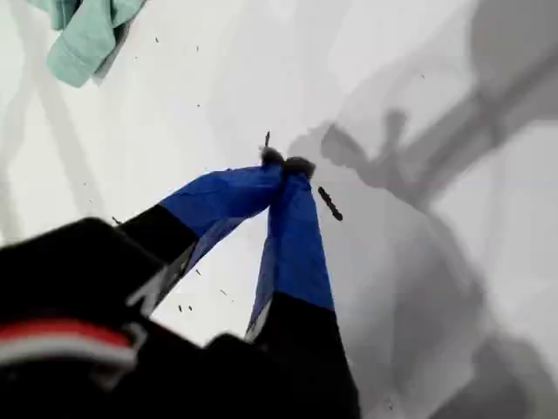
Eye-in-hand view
Give me the depth of the spot at pixel (x=494, y=238). [mm]

~150 millimeters.

Tell me the distance from the viewpoint to the spot at pixel (x=336, y=235). [mm]

~190 millimeters.

depth from camera for the spot at pixel (x=474, y=261)
[mm]

~155 millimeters.

What distance separates the spot at pixel (x=474, y=135) from the camera, in mm?

~149 millimeters.

